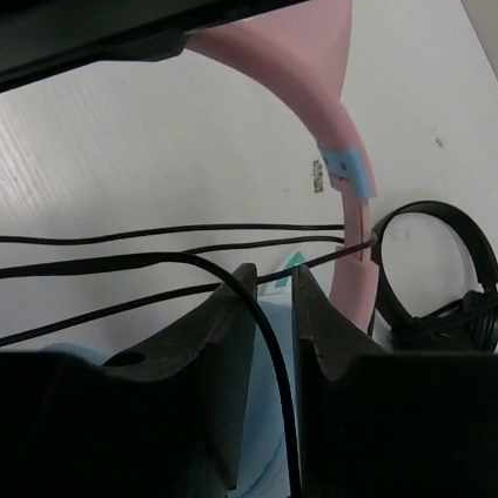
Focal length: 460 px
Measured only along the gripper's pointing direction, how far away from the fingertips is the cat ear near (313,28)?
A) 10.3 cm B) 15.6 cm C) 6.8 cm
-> C)
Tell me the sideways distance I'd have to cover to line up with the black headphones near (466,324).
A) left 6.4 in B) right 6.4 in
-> B)
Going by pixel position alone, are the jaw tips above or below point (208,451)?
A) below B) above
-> B)
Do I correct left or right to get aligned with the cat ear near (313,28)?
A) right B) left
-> A)
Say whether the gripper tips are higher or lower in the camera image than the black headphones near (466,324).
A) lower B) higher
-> B)
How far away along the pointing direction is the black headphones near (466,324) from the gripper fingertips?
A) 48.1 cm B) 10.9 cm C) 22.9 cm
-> B)
